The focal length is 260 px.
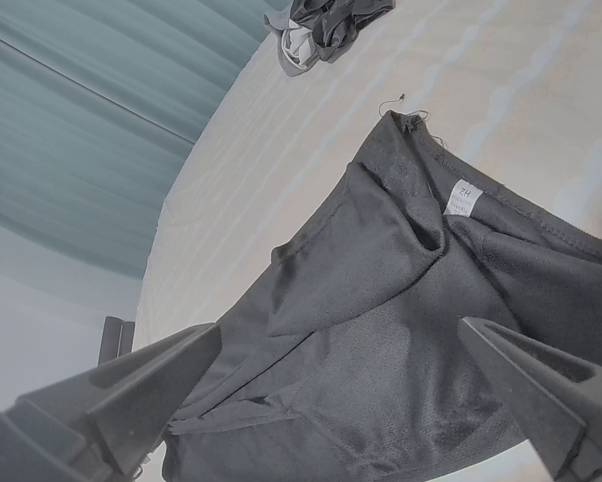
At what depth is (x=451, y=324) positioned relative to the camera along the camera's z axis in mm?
116

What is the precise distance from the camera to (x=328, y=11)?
0.302 metres

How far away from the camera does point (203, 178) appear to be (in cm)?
75.8

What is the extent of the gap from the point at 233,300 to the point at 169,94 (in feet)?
5.168

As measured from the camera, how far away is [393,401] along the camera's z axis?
0.420 feet

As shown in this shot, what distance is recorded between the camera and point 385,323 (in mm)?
149

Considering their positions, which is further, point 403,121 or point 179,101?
point 179,101

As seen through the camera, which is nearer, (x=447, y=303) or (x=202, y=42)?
(x=447, y=303)

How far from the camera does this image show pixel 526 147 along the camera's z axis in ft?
0.363

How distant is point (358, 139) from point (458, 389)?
0.722 ft

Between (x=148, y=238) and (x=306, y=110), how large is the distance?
2256 millimetres

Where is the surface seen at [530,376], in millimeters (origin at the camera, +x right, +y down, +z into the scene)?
(60, 40, 50)

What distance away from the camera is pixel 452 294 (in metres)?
0.118

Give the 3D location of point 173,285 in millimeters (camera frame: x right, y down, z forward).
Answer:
(-328, 120, 646)

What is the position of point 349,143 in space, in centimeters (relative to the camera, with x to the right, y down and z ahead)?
(4.9, -9.9, 24.8)

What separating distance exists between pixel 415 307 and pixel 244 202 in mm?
340

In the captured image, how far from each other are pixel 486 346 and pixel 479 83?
0.182 meters

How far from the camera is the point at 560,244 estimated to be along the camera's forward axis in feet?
0.288

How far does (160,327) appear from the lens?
646 millimetres

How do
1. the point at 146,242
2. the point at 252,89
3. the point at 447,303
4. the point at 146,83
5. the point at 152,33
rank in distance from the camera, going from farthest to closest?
the point at 146,242, the point at 146,83, the point at 152,33, the point at 252,89, the point at 447,303

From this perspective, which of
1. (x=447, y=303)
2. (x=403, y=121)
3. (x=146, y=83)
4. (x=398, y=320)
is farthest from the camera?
(x=146, y=83)

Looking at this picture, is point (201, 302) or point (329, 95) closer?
point (329, 95)

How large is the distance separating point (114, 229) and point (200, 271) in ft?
6.712
